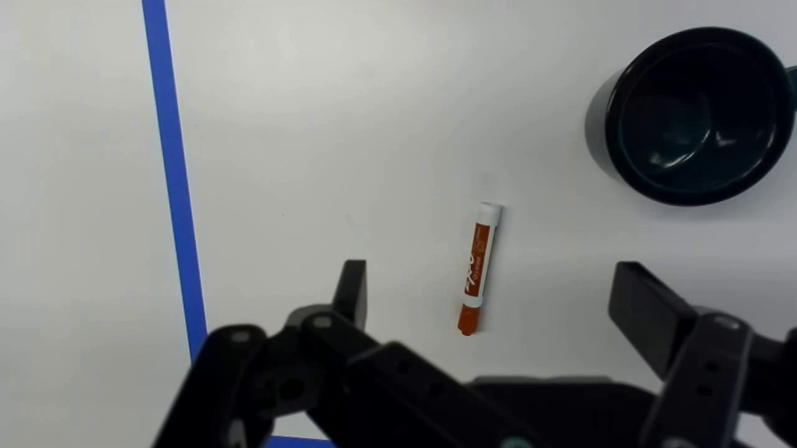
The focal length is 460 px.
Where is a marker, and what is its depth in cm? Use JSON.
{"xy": [477, 267], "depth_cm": 39.3}
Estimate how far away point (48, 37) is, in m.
0.451
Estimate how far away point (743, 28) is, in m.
0.331
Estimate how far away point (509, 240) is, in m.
0.398
